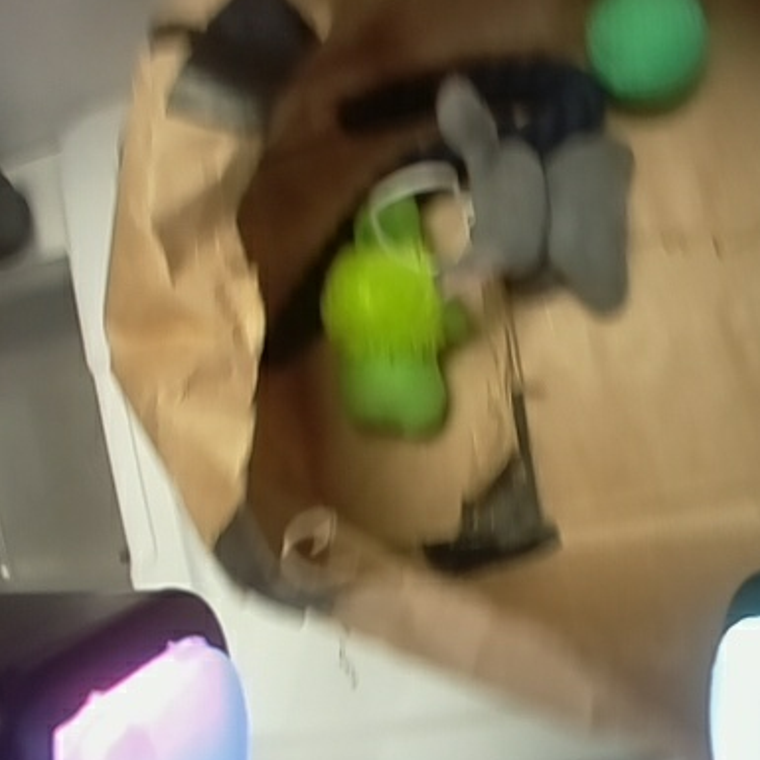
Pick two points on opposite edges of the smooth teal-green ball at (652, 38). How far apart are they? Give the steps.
Actual size ≈ 4.1 cm
Edge pixels: (587, 38), (707, 38)
Size in the image = 707 - 587 = 120 px
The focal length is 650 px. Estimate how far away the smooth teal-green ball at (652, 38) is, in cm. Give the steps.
Depth = focal length · actual size / size in the image = 650 · 4.1 / 120 = 22.2 cm
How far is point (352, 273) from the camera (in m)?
0.200
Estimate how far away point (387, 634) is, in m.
0.122
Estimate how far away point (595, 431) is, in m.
0.232
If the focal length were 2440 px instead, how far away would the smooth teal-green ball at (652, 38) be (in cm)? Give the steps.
Depth = focal length · actual size / size in the image = 2440 · 4.1 / 120 = 83.4 cm
